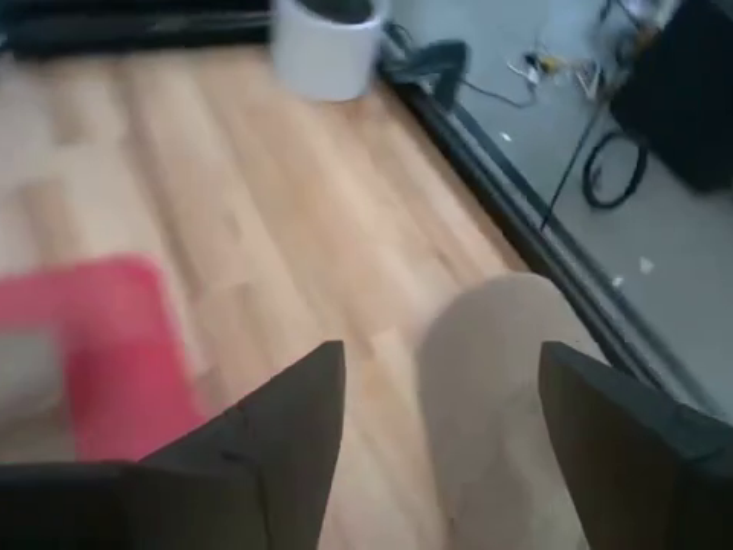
dist the point at 278,463 to the tan hat at 504,384?
(1) 24.9 cm
(2) 15.8 cm
(3) 61.9 cm
(4) 39.2 cm
1
The tan hat at 504,384 is how far from the camera?
(1) 29.0 cm
(2) 16.5 cm
1
Please tell me whether the point at 278,463 or the point at 596,75 is farther from the camera.
(1) the point at 596,75
(2) the point at 278,463
1
Tell me how far it is between the point at 322,177 and the point at 596,75.
(1) 67.3 cm
(2) 133.2 cm
(3) 263.8 cm
3
is the point at 700,245 more distant from the lens than the point at 0,411
(1) Yes
(2) No
1
